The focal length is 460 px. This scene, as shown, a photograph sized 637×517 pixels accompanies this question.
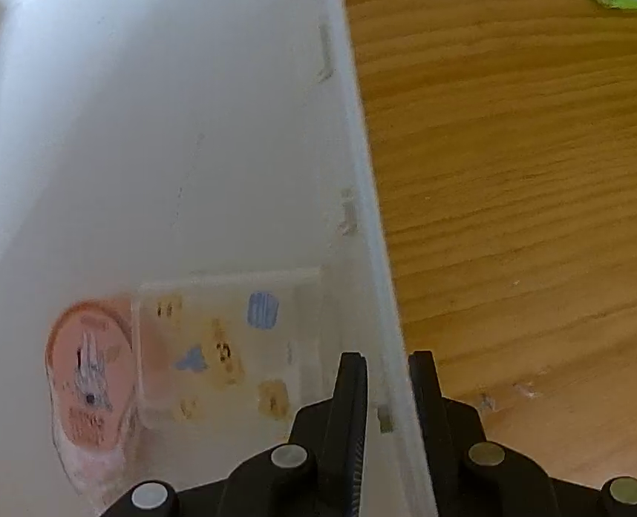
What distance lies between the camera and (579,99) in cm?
14.9

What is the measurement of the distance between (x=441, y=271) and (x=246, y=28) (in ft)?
0.404

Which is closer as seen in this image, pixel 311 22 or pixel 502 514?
pixel 502 514

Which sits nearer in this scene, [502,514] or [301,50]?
[502,514]

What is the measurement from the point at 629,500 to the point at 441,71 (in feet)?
0.503

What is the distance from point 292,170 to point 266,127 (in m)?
0.020

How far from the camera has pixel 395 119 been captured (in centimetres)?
15.8

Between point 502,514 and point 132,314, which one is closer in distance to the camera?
point 502,514

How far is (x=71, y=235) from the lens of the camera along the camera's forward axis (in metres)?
0.167

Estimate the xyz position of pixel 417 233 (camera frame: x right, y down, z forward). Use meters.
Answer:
(0.033, -0.008, 0.150)

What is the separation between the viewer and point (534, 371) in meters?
0.137

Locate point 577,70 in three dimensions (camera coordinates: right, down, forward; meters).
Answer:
(0.102, -0.076, 0.151)

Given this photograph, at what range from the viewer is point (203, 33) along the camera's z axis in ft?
0.556

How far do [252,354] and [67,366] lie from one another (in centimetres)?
6.9

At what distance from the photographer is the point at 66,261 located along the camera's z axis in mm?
166

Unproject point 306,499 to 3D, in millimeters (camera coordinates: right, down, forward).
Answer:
(-3, 43, 74)

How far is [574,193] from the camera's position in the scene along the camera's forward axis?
144 mm

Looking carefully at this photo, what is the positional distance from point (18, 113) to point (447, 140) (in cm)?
20.3

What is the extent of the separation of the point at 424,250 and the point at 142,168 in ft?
0.361

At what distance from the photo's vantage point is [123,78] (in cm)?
17.4

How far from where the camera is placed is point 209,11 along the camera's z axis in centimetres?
17.1
